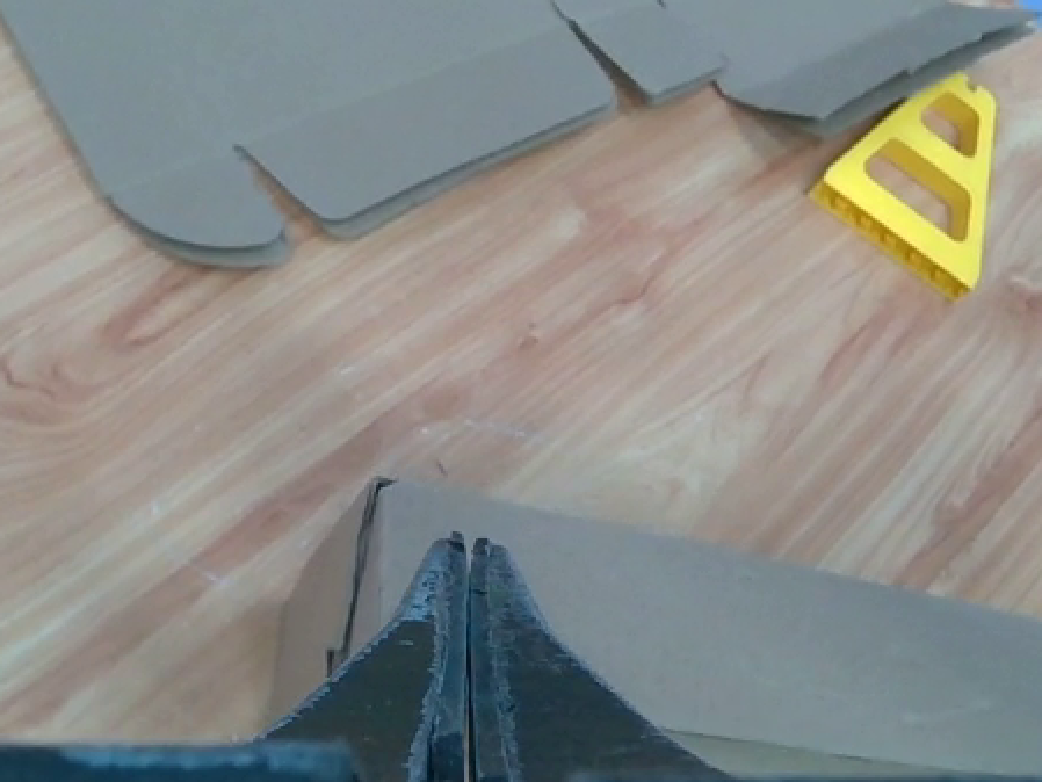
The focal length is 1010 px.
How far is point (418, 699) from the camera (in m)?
0.087
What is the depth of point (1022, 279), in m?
0.534
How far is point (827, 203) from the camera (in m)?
0.508
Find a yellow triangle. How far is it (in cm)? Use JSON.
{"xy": [908, 147], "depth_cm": 52.1}
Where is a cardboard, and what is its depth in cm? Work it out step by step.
Pixel: (328, 31)
Endpoints: (33, 71), (950, 71)
Apparent size = 950 - 33 = 917 px
True size ≈ 43.8 cm
Depth = focal length · true size / apparent size = 1010 · 43.8 / 917 = 48.2 cm
